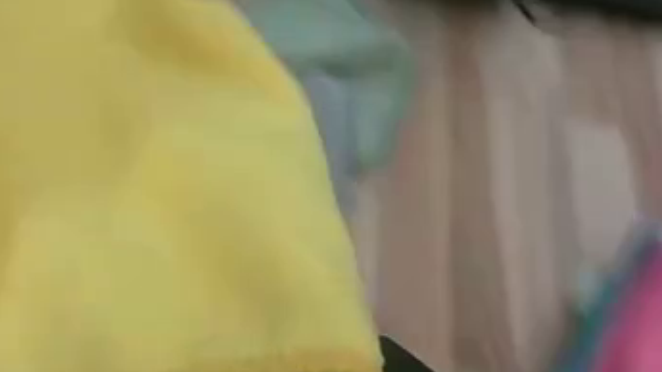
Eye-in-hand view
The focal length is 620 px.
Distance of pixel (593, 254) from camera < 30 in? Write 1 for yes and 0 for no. 1
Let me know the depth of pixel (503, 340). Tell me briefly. 14 in, roughly.
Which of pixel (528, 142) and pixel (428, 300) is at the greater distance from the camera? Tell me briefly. It's pixel (528, 142).
